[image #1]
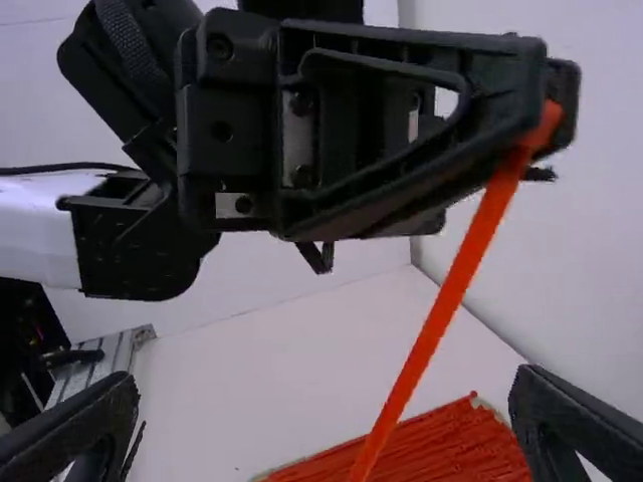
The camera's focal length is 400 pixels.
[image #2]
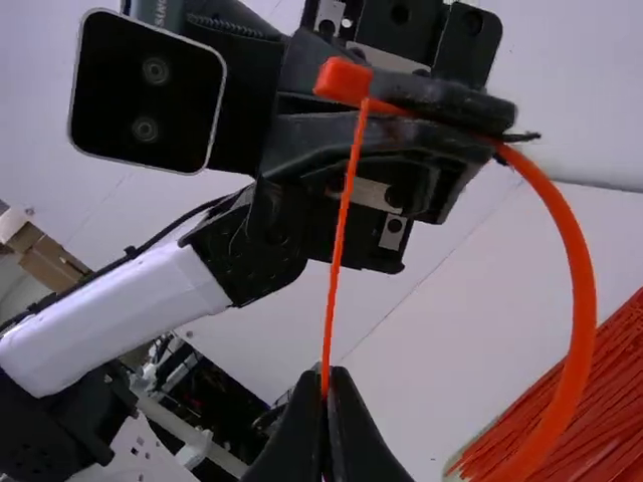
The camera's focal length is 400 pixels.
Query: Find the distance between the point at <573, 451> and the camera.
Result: 0.410 m
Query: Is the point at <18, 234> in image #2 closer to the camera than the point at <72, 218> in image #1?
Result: no
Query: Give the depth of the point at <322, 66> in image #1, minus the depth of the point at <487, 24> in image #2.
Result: -0.025 m
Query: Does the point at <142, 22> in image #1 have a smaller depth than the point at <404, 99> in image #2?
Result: no
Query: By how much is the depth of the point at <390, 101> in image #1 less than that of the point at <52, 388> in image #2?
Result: 0.168 m
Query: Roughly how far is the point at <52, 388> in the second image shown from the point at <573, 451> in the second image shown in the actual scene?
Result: 0.489 m
